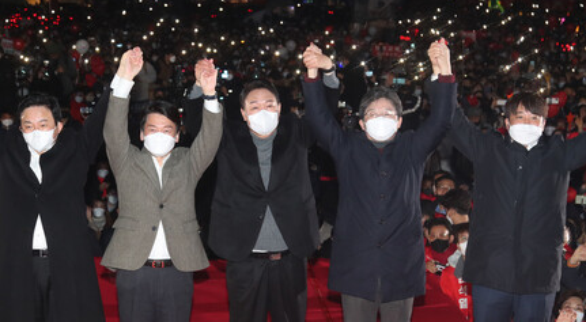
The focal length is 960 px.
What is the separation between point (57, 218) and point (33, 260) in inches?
9.8

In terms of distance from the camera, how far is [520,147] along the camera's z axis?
5074mm

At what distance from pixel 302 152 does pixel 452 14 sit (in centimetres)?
2925

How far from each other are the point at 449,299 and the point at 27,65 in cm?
1155

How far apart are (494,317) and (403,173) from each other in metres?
0.91

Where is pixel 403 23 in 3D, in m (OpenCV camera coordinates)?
(3.53, -4.40, 30.65)

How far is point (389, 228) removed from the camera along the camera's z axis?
4.99 metres

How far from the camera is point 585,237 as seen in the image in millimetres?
9276

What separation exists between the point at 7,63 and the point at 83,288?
9.59 meters

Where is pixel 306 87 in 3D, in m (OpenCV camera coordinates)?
(0.07, -0.39, 5.10)

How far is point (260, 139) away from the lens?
16.9 feet

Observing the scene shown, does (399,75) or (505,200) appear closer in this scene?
(505,200)

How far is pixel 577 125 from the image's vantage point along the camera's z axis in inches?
527

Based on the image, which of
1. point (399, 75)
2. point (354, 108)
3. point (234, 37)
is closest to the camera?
point (354, 108)

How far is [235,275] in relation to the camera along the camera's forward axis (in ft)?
16.7

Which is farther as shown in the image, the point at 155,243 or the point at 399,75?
the point at 399,75

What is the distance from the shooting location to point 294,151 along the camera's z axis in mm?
5174

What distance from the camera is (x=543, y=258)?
196 inches

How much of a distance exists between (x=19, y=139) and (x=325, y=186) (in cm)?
679

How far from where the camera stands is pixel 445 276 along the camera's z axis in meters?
7.57

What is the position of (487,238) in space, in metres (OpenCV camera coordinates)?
(1.03, 0.41, 5.09)

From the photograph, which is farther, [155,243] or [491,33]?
[491,33]

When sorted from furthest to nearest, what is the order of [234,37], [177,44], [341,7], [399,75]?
1. [341,7]
2. [234,37]
3. [177,44]
4. [399,75]
